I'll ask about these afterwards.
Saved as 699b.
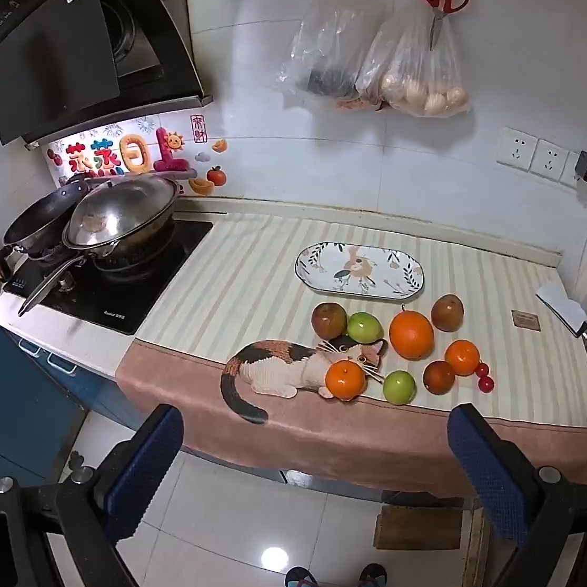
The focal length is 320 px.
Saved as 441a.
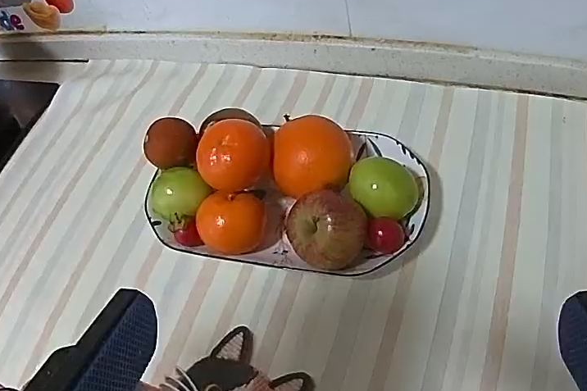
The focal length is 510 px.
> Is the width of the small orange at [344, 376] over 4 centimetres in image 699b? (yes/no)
Yes.
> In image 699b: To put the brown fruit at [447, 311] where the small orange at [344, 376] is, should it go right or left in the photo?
Left.
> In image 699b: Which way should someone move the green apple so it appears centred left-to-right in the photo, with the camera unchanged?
Left.
